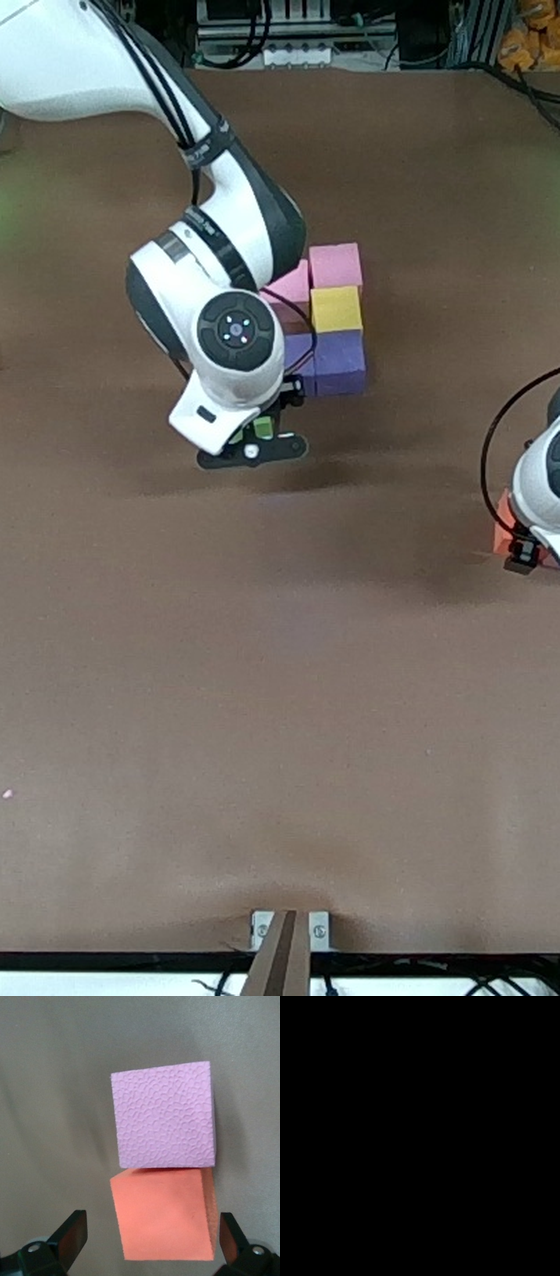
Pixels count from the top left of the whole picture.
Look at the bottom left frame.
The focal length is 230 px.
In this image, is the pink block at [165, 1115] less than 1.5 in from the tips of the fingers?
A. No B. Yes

A

